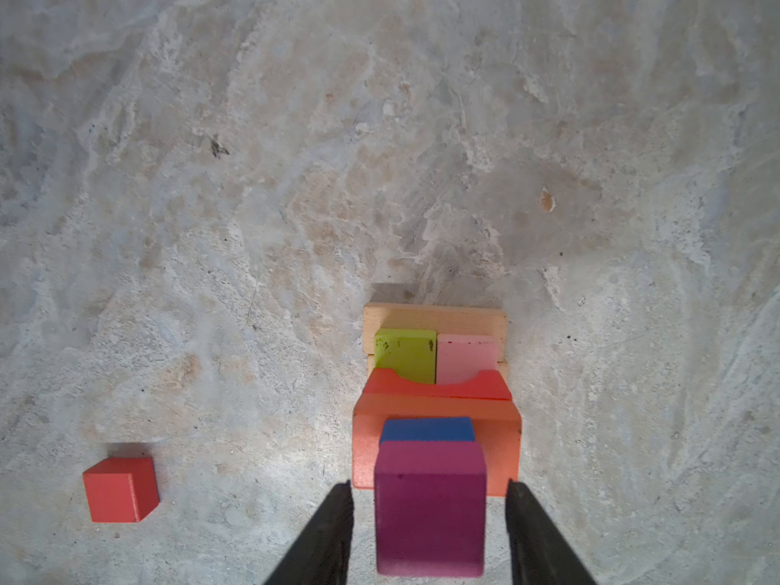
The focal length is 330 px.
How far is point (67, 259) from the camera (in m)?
0.185
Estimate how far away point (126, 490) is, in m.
0.191
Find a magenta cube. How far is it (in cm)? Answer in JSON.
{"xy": [431, 511], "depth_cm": 8.7}
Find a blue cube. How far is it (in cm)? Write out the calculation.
Location: (427, 429)
Edge pixels: (382, 432), (473, 428)
Apparent span = √((473 - 382)² + (432 - 428)²) = 91 px
True span ≈ 3.0 cm
Distance from the camera = focal length · true span / apparent span = 330 · 3.0 / 91 = 10.9 cm
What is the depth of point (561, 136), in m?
0.168
